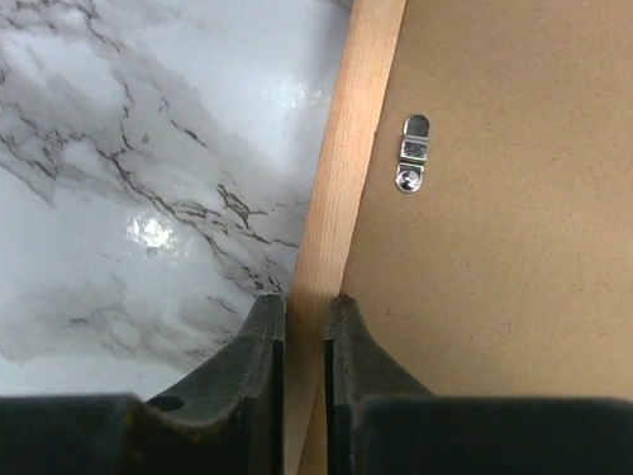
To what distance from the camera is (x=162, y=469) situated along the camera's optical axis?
0.044 metres

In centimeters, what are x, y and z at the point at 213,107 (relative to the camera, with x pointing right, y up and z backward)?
(-3.3, 4.2, -16.1)

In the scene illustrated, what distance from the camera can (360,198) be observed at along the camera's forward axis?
142 millimetres

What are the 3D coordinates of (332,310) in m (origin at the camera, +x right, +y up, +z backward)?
(0.004, -0.019, -0.132)

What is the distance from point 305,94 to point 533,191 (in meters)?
0.077

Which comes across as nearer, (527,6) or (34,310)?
(527,6)

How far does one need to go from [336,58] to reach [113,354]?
0.123 meters

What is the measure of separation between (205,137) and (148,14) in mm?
42

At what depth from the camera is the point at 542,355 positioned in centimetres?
15.4

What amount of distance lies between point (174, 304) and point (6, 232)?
0.201ft

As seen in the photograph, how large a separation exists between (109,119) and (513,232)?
0.133m

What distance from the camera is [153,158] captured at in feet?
0.536

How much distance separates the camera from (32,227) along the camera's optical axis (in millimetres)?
168

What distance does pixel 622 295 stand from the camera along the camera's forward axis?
151 mm

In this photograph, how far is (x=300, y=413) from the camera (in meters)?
0.145

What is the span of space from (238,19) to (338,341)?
10.9cm

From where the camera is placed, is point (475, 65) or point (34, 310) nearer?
point (475, 65)

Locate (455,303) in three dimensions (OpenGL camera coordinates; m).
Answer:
(0.043, -0.021, -0.154)

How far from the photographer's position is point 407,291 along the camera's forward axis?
15.5 cm

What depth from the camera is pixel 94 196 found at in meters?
0.166

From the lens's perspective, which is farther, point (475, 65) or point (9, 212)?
point (9, 212)
